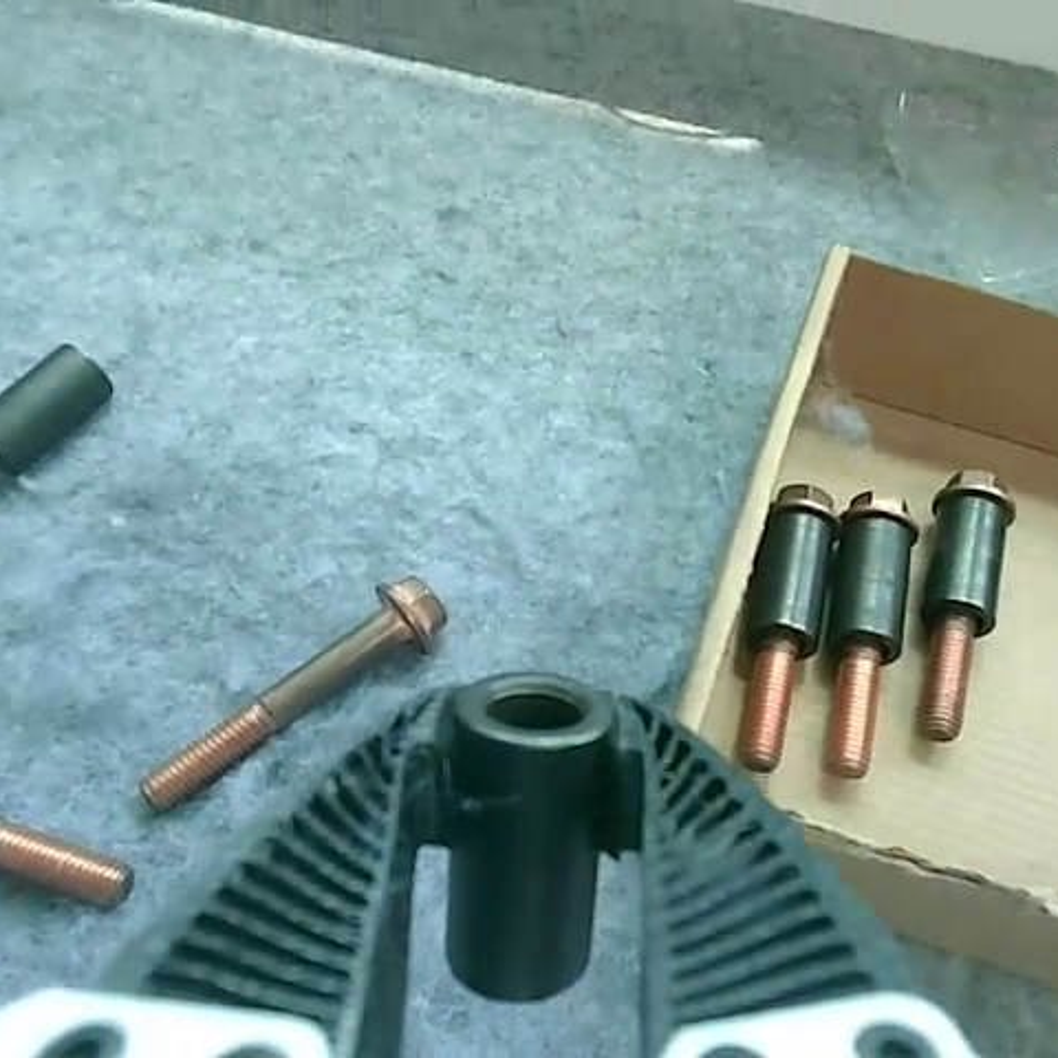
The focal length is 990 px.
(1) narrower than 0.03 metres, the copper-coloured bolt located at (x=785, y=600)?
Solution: Yes
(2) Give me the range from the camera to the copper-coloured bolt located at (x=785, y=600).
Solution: About 0.233 metres.
